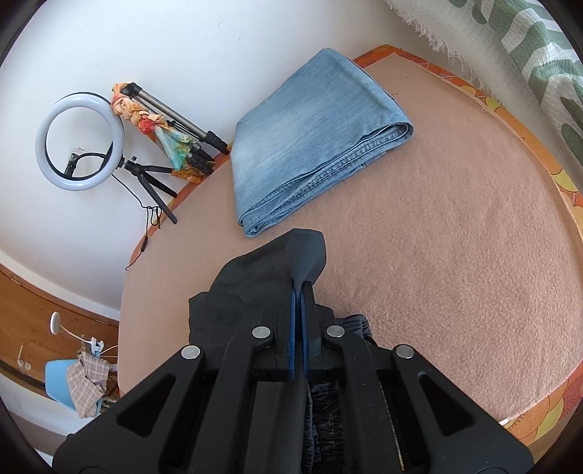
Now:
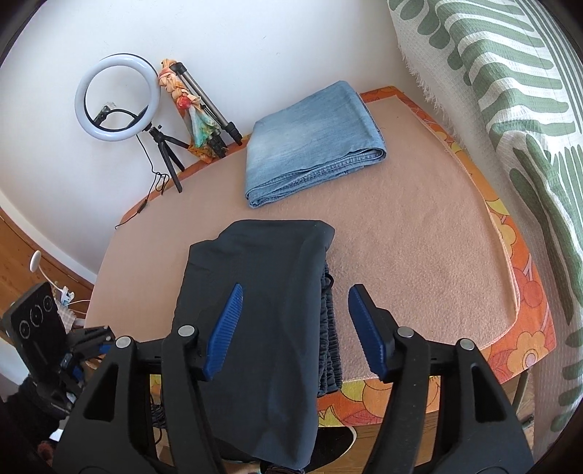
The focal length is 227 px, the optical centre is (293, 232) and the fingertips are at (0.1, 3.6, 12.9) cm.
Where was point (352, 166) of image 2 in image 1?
[371, 155]
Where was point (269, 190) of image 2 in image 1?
[266, 211]
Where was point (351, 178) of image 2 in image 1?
[373, 172]
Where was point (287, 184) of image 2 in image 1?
[287, 198]
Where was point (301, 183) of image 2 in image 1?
[306, 194]
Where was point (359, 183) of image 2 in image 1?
[385, 177]
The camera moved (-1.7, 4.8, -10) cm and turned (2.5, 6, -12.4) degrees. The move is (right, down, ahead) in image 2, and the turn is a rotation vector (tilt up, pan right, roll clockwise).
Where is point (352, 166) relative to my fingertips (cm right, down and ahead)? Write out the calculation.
Same point in image 1: (371, 155)
Lens distortion: too large to triangulate
Depth ~ 33.8 cm
Right of the camera ~ 9.5 cm
Down from the camera ~ -10.5 cm
From the fingertips = (right, down, depth) - fingertips = (9.5, -10.5, 33.8) - (0.1, 3.6, 12.9) = (9.4, -14.1, 20.9) cm
Would closing now pinch that exact spot? no
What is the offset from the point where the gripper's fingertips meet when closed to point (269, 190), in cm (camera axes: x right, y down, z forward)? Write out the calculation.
Same point in image 1: (266, 211)
Lens distortion: small
Corrected for the turn = (266, 211) rotated by (-2.5, -6, 12.4) degrees = (246, 213)
Parallax in x = 246 - 269 = -23 px
Pixels from centre = 246 - 293 = -47 px
Depth = (focal length * move right - pixels from centre * move ahead) / parallax = (227 * (-1.7) - (-47) * (-10)) / (-23) = (-385.9 - 470) / (-23) = -855.9 / (-23) = 37.2 cm
Right of the camera = (x - centre x) * depth / focal length = (269 - 293) * 37.2 / 227 = -3.9 cm
Down from the camera = (y - centre y) * depth / focal length = (190 - 232) * 37.2 / 227 = -6.9 cm
From the fingertips = (right, down, depth) - fingertips = (-3.9, -6.9, 37.2) - (0.1, 3.6, 12.9) = (-4.0, -10.5, 24.3) cm
Would closing now pinch that exact spot? no
